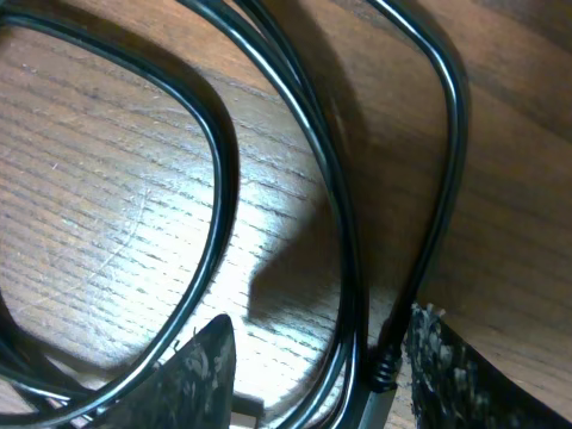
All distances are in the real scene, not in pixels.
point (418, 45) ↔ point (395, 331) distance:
6.9 cm
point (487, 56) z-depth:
8.0 cm
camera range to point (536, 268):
8.8 cm
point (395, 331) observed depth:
9.8 cm
